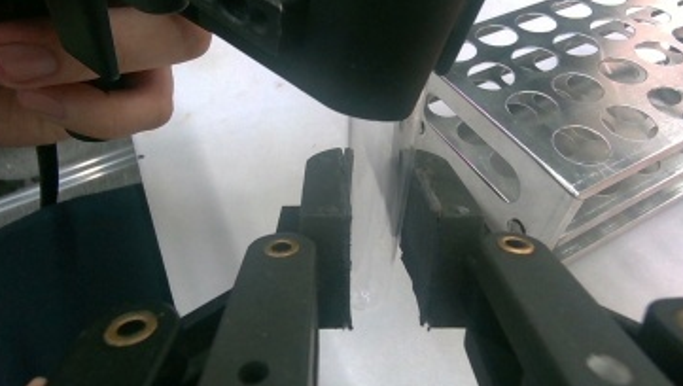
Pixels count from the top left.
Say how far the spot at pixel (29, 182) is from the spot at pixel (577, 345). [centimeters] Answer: approximately 142 centimetres
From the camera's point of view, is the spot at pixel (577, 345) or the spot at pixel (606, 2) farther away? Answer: the spot at pixel (606, 2)
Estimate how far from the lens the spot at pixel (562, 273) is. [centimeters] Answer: approximately 7 centimetres
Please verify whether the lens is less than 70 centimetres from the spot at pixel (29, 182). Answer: no
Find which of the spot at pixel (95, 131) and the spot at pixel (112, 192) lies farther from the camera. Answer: the spot at pixel (112, 192)
